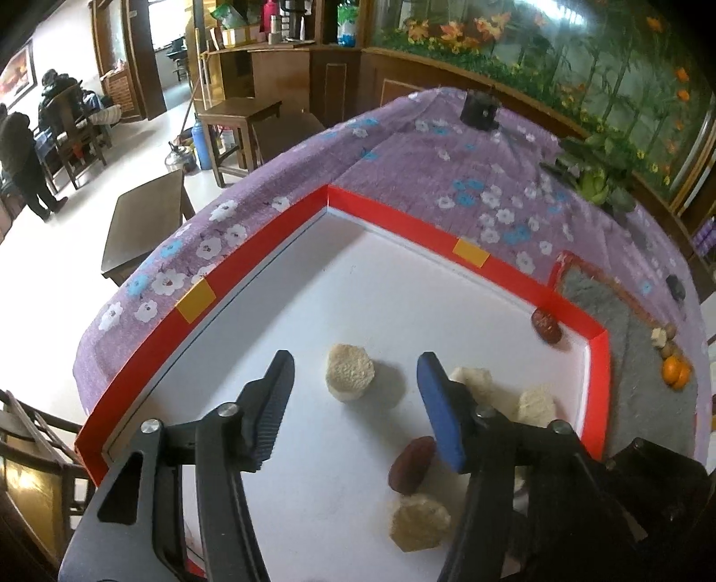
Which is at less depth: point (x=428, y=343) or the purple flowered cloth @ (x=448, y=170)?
Point (x=428, y=343) is nearer the lens.
